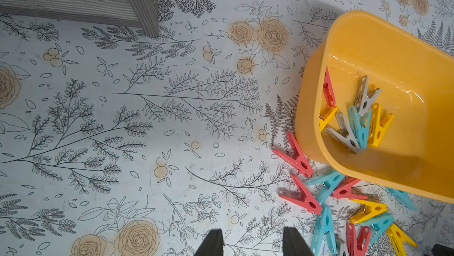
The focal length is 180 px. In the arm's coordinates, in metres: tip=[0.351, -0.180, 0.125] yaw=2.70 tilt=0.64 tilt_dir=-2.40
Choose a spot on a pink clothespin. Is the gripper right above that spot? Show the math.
Pink clothespin: pixel (343, 190)
Spot straight below the gripper: (222, 192)
Gap right in the image ≈ 0.154 m
Gap up in the image ≈ -0.006 m
Image right, in the arm's axes = (cos(yaw), sin(yaw)) = (cos(2.70), sin(2.70)) = (-0.904, 0.427)
Image up, in the arm's axes = (-sin(yaw), cos(yaw)) = (-0.427, -0.904)
Move = gap right × image right + gap up × image up = 0.154 × (-0.904, 0.427) + (-0.006) × (-0.427, -0.904) = (-0.137, 0.071) m
New position = tip + move = (0.351, -0.180) + (-0.137, 0.071) = (0.214, -0.109) m
Distance to move = √((-0.137)² + 0.071²) = 0.154 m
Lined up (within 0.02 m)? 0.154 ≥ 0.02, so no
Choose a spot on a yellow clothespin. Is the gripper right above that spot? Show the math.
Yellow clothespin: pixel (379, 125)
Spot straight below the gripper: (222, 192)
Gap right in the image ≈ 0.212 m
Gap up in the image ≈ 0.074 m
Image right, in the arm's axes = (cos(yaw), sin(yaw)) = (cos(2.70), sin(2.70)) = (-0.904, 0.427)
Image up, in the arm's axes = (-sin(yaw), cos(yaw)) = (-0.427, -0.904)
Move = gap right × image right + gap up × image up = 0.212 × (-0.904, 0.427) + 0.074 × (-0.427, -0.904) = (-0.223, 0.024) m
New position = tip + move = (0.351, -0.180) + (-0.223, 0.024) = (0.128, -0.156) m
Distance to move = √((-0.223)² + 0.024²) = 0.224 m
Lined up (within 0.02 m)? 0.224 ≥ 0.02, so no
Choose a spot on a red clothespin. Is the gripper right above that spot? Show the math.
Red clothespin: pixel (298, 162)
Spot straight below the gripper: (222, 192)
Gap right in the image ≈ 0.088 m
Gap up in the image ≈ 0.029 m
Image right, in the arm's axes = (cos(yaw), sin(yaw)) = (cos(2.70), sin(2.70)) = (-0.904, 0.427)
Image up, in the arm's axes = (-sin(yaw), cos(yaw)) = (-0.427, -0.904)
Move = gap right × image right + gap up × image up = 0.088 × (-0.904, 0.427) + 0.029 × (-0.427, -0.904) = (-0.092, 0.011) m
New position = tip + move = (0.351, -0.180) + (-0.092, 0.011) = (0.259, -0.169) m
Distance to move = √((-0.092)² + 0.011²) = 0.093 m
Lined up (within 0.02 m)? 0.093 ≥ 0.02, so no
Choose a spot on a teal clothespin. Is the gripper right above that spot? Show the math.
Teal clothespin: pixel (323, 229)
Spot straight below the gripper: (222, 192)
Gap right in the image ≈ 0.120 m
Gap up in the image ≈ -0.046 m
Image right, in the arm's axes = (cos(yaw), sin(yaw)) = (cos(2.70), sin(2.70)) = (-0.904, 0.427)
Image up, in the arm's axes = (-sin(yaw), cos(yaw)) = (-0.427, -0.904)
Move = gap right × image right + gap up × image up = 0.120 × (-0.904, 0.427) + (-0.046) × (-0.427, -0.904) = (-0.089, 0.093) m
New position = tip + move = (0.351, -0.180) + (-0.089, 0.093) = (0.262, -0.087) m
Distance to move = √((-0.089)² + 0.093²) = 0.129 m
Lined up (within 0.02 m)? 0.129 ≥ 0.02, so no
